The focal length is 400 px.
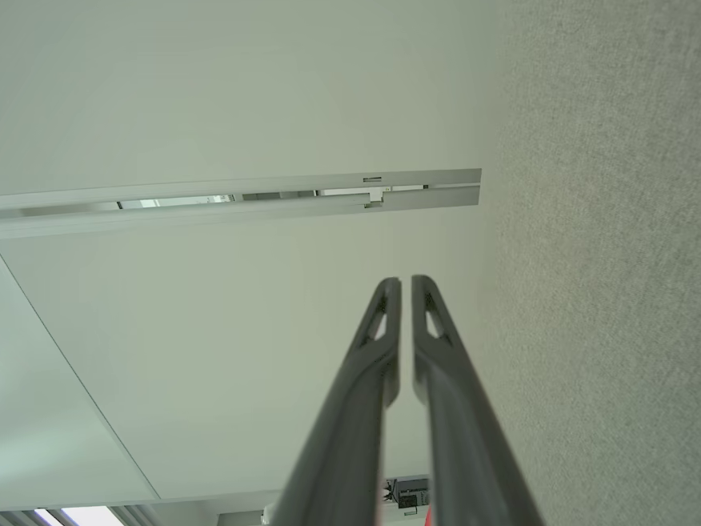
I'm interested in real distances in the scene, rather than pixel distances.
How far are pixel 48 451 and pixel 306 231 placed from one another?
1049 millimetres

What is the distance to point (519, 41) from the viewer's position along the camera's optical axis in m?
0.31

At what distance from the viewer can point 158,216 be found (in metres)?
0.80

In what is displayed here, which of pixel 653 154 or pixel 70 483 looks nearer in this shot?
pixel 653 154

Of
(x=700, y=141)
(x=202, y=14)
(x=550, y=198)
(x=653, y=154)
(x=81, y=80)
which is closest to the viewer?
(x=700, y=141)

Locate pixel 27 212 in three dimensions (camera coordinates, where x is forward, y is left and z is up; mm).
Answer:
(799, 611, 96)

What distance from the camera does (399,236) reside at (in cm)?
81.2

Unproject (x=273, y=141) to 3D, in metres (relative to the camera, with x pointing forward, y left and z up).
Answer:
(0.724, 0.136, 0.218)

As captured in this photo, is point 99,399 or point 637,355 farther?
point 99,399

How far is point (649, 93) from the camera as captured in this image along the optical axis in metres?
0.16

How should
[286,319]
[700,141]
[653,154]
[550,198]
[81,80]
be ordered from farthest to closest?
[286,319], [81,80], [550,198], [653,154], [700,141]

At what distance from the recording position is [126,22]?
636 mm

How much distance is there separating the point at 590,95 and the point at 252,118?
1.975ft

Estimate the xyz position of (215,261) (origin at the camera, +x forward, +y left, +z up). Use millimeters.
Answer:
(861, 279, 3)

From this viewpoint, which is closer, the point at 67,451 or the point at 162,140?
the point at 162,140

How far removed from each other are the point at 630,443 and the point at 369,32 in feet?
2.10

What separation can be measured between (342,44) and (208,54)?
0.714 ft

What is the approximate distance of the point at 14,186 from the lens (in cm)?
79.5

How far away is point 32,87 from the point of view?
0.70m

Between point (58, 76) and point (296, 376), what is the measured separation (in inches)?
30.53

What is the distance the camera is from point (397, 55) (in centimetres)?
63.4

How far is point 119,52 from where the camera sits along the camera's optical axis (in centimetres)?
66.1

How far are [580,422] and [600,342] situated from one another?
6.2cm
